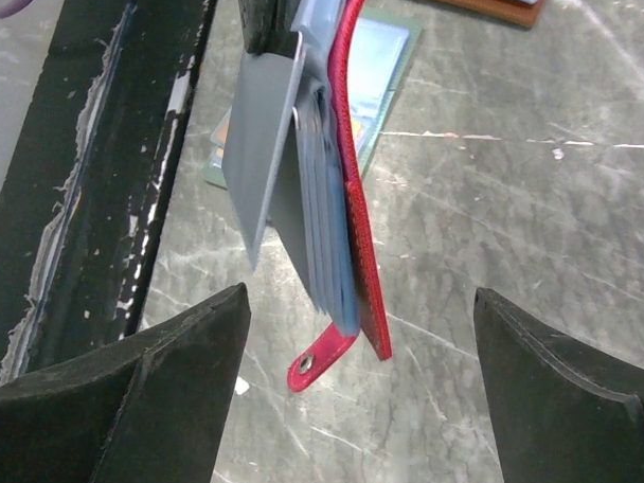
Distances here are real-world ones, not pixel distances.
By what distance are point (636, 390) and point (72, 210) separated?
35.2 centimetres

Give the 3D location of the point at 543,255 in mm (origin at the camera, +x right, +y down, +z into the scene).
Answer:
(134, 9, 263)

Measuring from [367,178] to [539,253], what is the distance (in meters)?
0.118

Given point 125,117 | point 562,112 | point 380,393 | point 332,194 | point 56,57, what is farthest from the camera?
point 56,57

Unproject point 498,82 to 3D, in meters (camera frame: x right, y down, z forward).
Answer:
(0.120, -0.108, 0.300)

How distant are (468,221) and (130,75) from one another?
0.270 metres

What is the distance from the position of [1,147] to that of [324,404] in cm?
30.0

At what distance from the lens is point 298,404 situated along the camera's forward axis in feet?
0.891

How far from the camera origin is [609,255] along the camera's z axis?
0.255 meters

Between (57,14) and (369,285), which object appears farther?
(57,14)

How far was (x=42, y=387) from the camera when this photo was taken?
0.076m

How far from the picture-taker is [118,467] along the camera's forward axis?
81 mm

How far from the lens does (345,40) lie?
3.82 inches

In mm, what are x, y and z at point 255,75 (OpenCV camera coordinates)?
(-19, -49, 138)

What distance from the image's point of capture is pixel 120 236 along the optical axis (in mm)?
325

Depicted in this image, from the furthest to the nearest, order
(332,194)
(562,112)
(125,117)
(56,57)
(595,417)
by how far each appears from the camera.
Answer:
1. (56,57)
2. (125,117)
3. (562,112)
4. (332,194)
5. (595,417)

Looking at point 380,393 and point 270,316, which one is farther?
point 270,316

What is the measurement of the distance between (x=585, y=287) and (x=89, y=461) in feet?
0.859

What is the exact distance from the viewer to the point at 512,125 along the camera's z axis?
0.290 m

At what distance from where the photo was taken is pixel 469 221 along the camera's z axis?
279 mm

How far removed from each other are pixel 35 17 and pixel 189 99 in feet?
0.509

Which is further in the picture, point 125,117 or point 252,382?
point 125,117

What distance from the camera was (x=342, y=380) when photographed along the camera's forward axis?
0.270 meters
